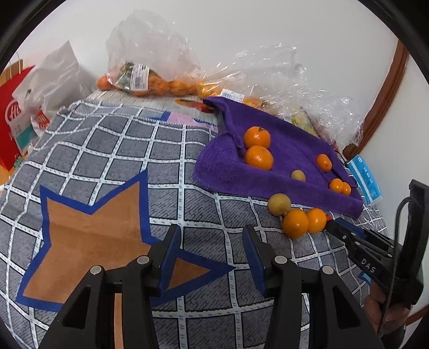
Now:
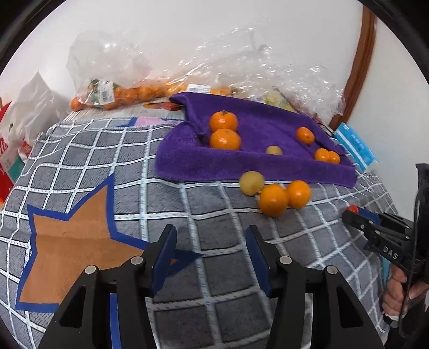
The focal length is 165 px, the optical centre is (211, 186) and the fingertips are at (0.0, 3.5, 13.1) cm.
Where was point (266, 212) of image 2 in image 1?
[288, 233]
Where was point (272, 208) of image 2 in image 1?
[295, 232]
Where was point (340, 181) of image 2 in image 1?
[348, 211]
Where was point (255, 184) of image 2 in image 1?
[283, 206]
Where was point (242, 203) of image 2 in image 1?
[269, 222]
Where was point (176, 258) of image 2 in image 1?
[209, 267]
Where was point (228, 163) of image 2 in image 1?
[261, 182]
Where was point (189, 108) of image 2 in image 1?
[228, 117]
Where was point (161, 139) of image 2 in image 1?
[197, 144]
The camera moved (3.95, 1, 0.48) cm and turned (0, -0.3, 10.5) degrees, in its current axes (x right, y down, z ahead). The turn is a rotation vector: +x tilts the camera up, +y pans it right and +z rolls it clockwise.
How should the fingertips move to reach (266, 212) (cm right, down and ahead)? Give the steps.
In image 1: (288, 233)
Lens distortion: too large to triangulate
Depth by eye ≈ 15.8 cm
Right of the camera ≈ 5.6 cm
Down from the camera ≈ 2.6 cm
Offset = (right, down, depth) - fingertips = (5.6, 2.6, 15.8) - (0.0, 3.5, 13.1) = (5.6, -0.9, 2.7) cm
Between the fingers? no
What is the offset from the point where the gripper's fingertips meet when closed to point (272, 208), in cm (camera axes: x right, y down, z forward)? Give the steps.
In image 1: (295, 232)
Lens distortion: too large to triangulate
Depth by eye ≈ 15.5 cm
Right of the camera ≈ 6.0 cm
Down from the camera ≈ 2.2 cm
Offset = (right, down, depth) - fingertips = (6.0, 2.2, 15.5) - (0.0, 3.5, 13.1) = (6.0, -1.3, 2.4) cm
Between the fingers? no
